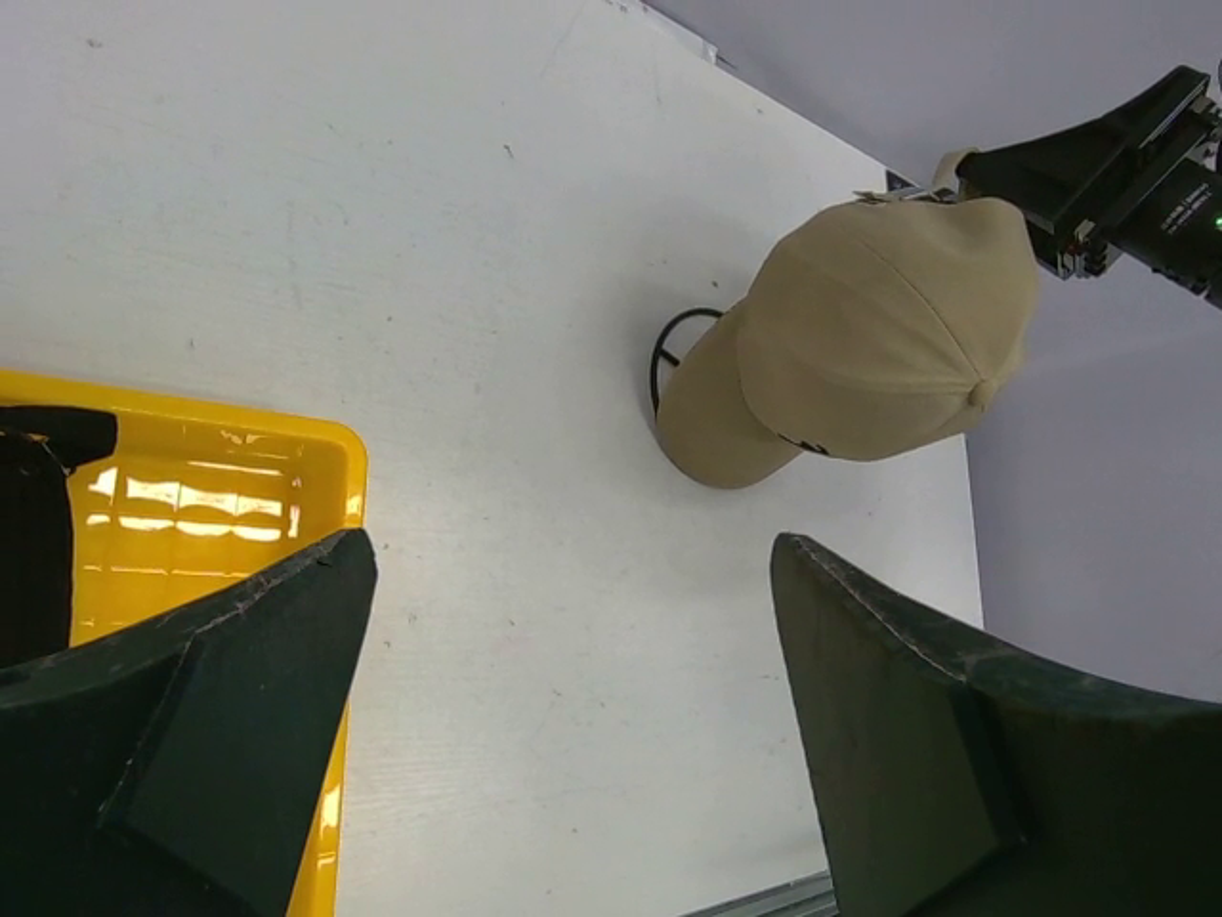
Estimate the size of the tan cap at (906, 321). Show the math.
Real size ≈ 22.2 cm
Edges: (676, 369), (1037, 295)
Size in pixels = √((1037 - 676)² + (369 - 295)²) = 369 px
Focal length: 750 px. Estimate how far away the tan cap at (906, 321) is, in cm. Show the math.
Depth = focal length × real size / size in pixels = 750 × 22.2 / 369 = 45.1 cm
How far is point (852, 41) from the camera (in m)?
0.70
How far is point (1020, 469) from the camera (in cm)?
83.8
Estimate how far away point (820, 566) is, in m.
0.12
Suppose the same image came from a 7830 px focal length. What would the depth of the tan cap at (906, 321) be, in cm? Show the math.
Depth = focal length × real size / size in pixels = 7830 × 22.2 / 369 = 471.1 cm
